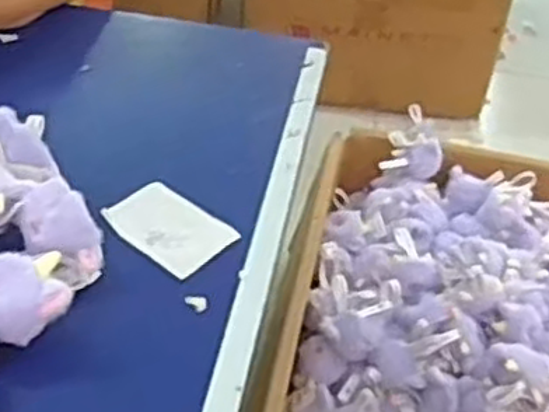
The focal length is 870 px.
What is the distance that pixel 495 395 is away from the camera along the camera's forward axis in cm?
89.4

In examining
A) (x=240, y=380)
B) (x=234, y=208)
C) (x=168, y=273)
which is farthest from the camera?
(x=234, y=208)

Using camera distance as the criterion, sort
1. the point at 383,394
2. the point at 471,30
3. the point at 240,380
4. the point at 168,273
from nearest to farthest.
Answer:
the point at 240,380
the point at 168,273
the point at 383,394
the point at 471,30

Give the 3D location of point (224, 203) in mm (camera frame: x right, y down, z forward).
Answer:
(-37, -2, 641)

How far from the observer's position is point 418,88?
1695 millimetres

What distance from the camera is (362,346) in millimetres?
933

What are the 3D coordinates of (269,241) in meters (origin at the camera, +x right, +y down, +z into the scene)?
(-0.004, 0.024, 0.611)

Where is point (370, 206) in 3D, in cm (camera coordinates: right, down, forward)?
(11.6, 0.0, 107.8)

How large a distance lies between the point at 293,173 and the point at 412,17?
1.008m

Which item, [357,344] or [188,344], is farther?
[357,344]

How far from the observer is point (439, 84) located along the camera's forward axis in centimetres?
167.9

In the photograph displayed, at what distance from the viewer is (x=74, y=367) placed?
0.512 metres

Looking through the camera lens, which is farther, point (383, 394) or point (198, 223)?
point (383, 394)

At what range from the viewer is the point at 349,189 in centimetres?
114.9

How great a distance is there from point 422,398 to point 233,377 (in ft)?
1.488

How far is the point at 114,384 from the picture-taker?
506 millimetres

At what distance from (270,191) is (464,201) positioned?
0.519m

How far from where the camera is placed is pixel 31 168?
0.599m

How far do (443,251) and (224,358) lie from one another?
0.541 m

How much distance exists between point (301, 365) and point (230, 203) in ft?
1.135

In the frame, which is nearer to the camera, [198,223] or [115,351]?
[115,351]

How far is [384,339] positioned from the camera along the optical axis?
3.079 feet
